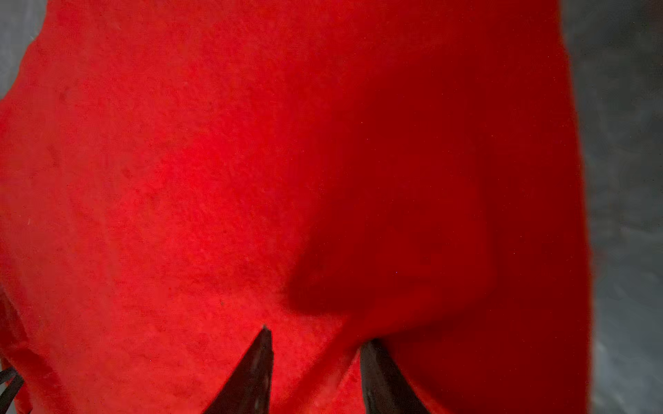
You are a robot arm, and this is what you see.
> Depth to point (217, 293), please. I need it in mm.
126 mm.
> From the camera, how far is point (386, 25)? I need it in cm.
7.2 cm.
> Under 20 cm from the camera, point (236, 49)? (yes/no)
Yes.
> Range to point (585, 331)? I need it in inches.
2.7 in.
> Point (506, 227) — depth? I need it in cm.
7.3 cm.
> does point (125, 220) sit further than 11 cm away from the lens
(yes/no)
Yes.
